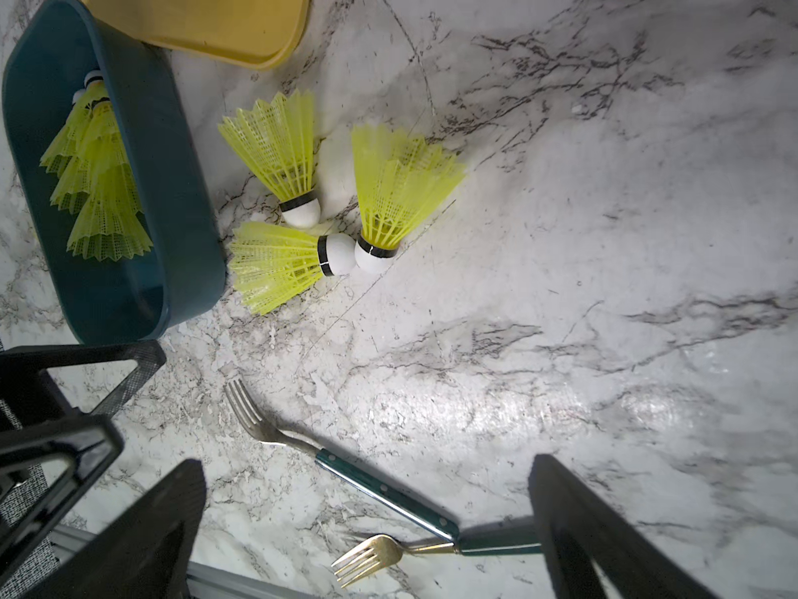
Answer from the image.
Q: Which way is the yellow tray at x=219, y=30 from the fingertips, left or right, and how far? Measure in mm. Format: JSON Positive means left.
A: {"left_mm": 114}
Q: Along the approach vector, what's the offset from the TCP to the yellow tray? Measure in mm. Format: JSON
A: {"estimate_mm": 248}
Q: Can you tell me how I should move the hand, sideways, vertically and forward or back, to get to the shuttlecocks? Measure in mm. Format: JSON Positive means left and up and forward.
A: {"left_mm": 210, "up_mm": 59, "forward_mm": 214}
